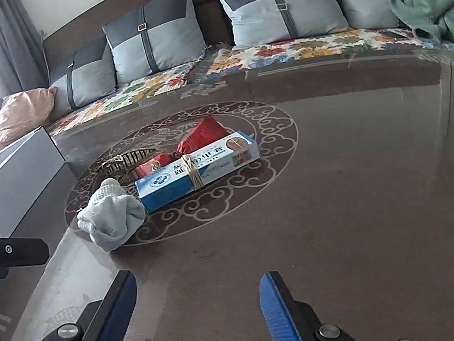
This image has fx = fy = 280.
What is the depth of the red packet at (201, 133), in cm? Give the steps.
True span: about 6.2 cm
Edge pixels: (177, 145), (220, 124)
Span in the image = sqrt((220 - 177)^2 + (145 - 124)^2) = 48 px
Distance = focal length * true span / span in the image = 280 * 6.2 / 48 = 36.2 cm
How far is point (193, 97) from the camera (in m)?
0.575
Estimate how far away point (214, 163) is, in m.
0.296
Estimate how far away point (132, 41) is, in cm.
128.9
